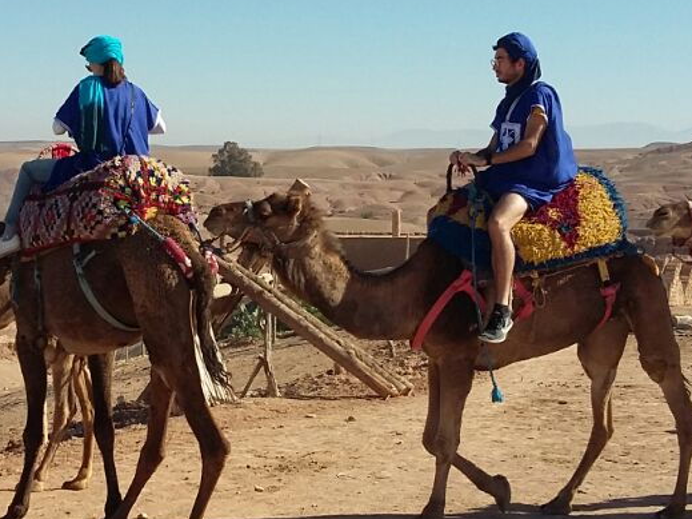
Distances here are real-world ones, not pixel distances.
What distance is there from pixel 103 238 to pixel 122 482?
2.73 metres

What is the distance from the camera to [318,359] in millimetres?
15284

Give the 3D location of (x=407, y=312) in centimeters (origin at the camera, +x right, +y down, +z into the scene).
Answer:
(38, 34, 811)

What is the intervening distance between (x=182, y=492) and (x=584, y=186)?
359cm

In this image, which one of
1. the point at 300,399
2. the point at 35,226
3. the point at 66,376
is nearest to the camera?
the point at 35,226

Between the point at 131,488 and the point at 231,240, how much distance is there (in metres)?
1.73

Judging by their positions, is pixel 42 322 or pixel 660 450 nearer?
pixel 42 322

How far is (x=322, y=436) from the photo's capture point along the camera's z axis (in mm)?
11051

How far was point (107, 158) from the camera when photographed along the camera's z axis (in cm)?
786

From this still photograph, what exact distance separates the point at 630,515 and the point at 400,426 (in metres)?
3.19

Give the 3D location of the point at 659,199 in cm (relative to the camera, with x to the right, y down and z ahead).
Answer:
(1522, -291, 6442)

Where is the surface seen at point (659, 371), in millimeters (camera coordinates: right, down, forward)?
(2032, 742, 8551)

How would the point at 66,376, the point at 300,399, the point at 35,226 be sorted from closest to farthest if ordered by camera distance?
the point at 35,226 → the point at 66,376 → the point at 300,399

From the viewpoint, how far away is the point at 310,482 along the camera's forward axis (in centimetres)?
949

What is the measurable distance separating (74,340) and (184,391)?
101cm

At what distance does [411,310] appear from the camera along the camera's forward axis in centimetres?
812

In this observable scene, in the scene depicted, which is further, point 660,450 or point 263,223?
point 660,450

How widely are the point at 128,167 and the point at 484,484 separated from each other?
3296mm

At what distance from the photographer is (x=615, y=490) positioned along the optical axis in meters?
9.36

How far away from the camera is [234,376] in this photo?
14.5 metres

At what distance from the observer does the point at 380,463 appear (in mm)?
10052

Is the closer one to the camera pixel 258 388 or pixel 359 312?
pixel 359 312

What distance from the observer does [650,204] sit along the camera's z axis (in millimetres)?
61858
